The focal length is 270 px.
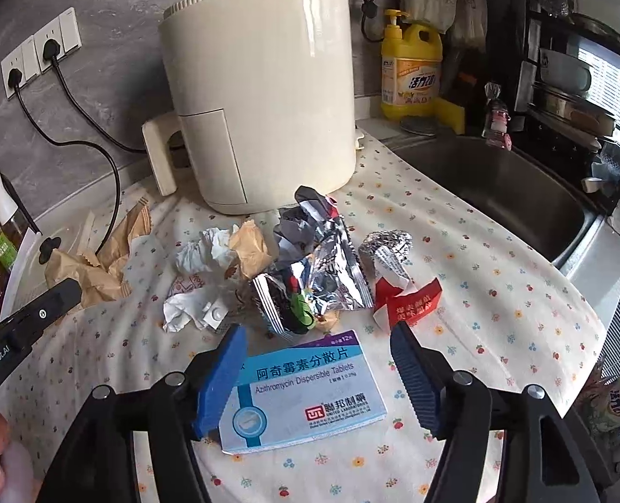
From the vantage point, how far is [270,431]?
0.135m

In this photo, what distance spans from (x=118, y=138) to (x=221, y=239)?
32.7 centimetres

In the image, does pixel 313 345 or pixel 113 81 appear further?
pixel 113 81

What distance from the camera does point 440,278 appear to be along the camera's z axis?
22.7 centimetres

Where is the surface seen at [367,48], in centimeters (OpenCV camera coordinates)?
(11.2, -40.7, 42.6)

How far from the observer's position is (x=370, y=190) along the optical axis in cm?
32.0

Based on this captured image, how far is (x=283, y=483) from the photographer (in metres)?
0.126

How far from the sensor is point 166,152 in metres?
0.301

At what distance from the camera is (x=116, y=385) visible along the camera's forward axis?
17.3 centimetres

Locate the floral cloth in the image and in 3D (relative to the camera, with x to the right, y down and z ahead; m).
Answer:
(472, 305), at (0.140, 0.047, 0.202)

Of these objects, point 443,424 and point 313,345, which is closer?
point 443,424

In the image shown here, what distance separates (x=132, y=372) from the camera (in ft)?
0.596

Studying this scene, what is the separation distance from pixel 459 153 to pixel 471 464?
575mm

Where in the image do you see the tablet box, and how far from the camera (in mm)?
(304, 389), 152 mm

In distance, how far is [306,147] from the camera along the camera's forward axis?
265 mm

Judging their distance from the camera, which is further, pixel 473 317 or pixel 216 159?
pixel 216 159

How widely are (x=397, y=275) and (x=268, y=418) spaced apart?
13.2cm

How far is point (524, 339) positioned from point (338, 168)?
263mm

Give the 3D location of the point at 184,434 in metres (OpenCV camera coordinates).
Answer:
(-0.032, 0.046, 0.052)
